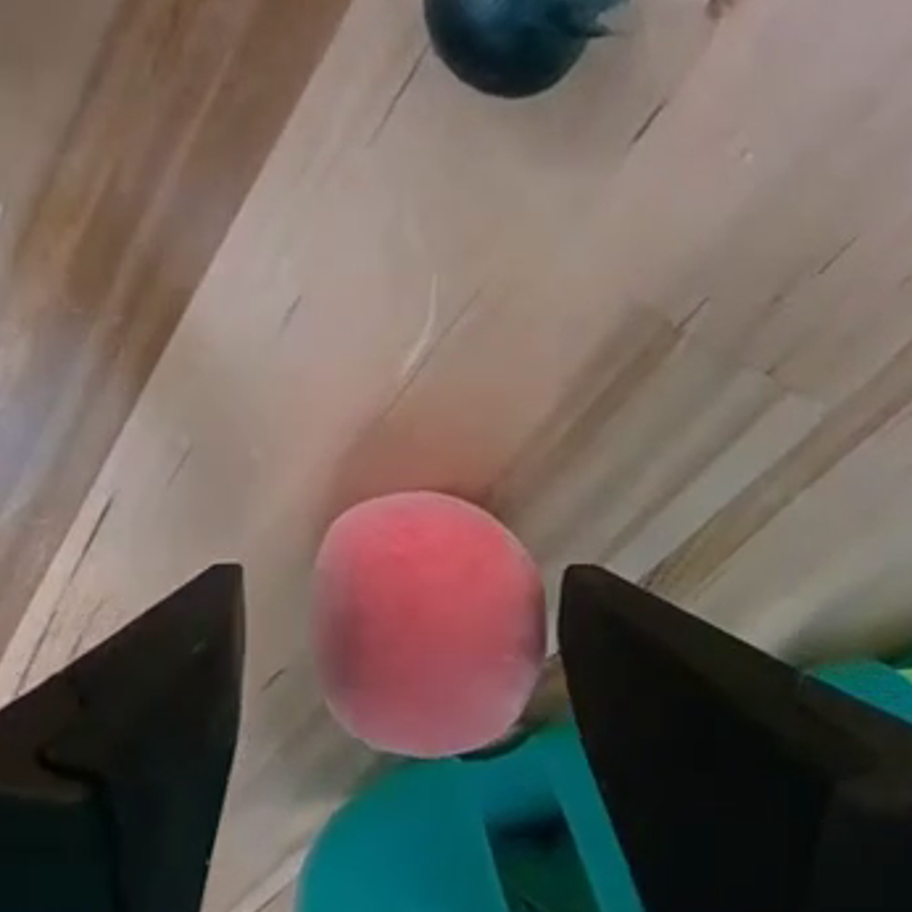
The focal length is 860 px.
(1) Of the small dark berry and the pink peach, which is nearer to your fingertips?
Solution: The pink peach.
